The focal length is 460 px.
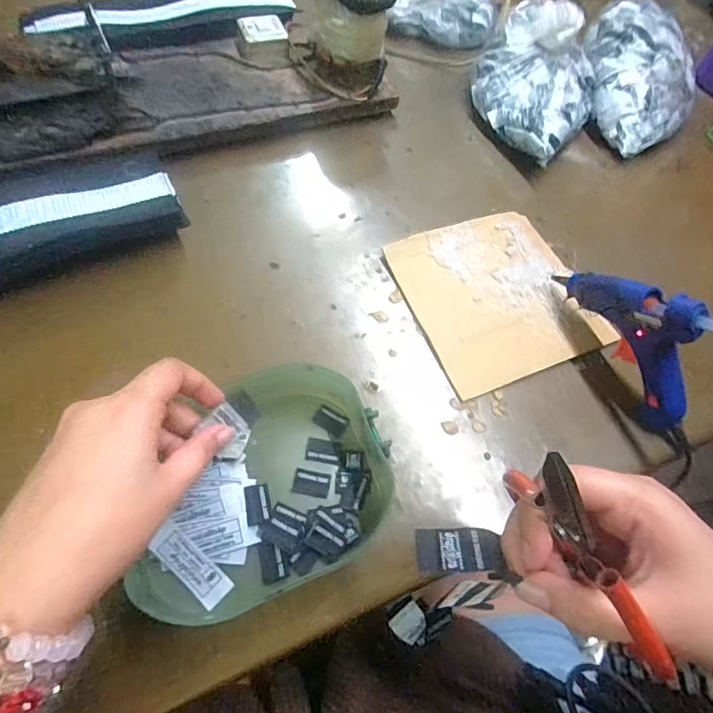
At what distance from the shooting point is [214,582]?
29.2 centimetres

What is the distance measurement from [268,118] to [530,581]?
451 millimetres

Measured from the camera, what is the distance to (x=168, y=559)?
0.290m

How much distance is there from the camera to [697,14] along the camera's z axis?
0.739m

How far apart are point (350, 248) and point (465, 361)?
0.145 m

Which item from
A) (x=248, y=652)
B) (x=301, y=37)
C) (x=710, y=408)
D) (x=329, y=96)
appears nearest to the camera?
(x=248, y=652)

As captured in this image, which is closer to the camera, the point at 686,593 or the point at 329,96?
the point at 686,593

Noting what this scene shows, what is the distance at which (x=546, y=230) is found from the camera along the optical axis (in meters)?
0.454

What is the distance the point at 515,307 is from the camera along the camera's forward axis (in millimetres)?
400

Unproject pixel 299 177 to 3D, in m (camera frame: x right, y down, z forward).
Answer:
(-0.056, -0.178, 0.448)

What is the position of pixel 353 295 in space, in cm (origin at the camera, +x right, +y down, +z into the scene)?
(-0.3, -5.3, 39.6)

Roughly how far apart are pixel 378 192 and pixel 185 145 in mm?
192

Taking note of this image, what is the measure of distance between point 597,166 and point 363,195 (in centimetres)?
27.9

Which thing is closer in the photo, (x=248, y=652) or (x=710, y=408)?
(x=248, y=652)

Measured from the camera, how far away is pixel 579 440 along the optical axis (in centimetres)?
35.7

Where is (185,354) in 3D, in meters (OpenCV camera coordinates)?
(-0.133, -0.002, 0.361)

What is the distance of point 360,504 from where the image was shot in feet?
1.038

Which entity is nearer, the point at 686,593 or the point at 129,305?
the point at 686,593

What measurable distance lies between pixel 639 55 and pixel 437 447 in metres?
0.511

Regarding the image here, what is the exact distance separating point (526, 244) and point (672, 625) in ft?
1.064

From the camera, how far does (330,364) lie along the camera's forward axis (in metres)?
0.367

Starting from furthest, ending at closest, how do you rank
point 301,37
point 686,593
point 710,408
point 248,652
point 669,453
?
1. point 301,37
2. point 710,408
3. point 669,453
4. point 248,652
5. point 686,593

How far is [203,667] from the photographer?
11.02 inches
